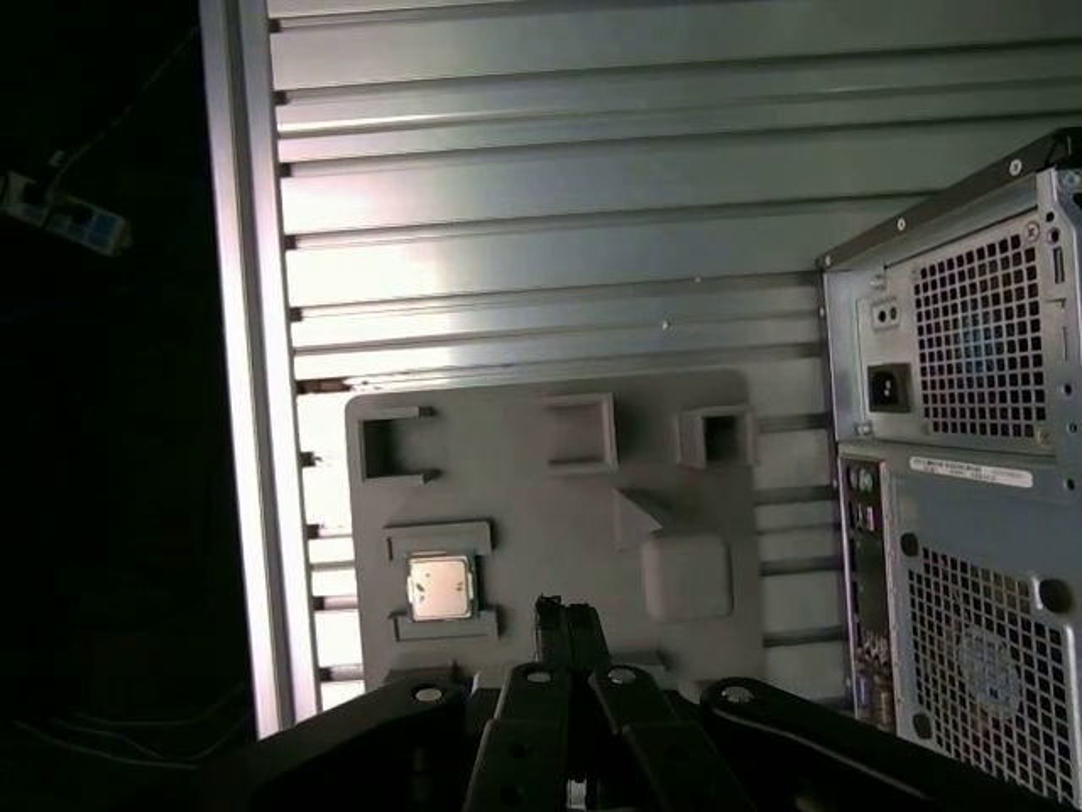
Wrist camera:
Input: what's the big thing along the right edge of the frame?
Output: It's a computer case with its rear panel showing.
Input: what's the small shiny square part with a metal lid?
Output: It's a CPU.
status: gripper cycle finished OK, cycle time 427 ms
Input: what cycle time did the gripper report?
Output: 427 ms
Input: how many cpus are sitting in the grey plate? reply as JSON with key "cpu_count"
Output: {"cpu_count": 1}
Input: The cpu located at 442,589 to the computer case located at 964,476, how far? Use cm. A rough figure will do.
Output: ~24cm.
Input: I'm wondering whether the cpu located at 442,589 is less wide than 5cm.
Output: Yes.
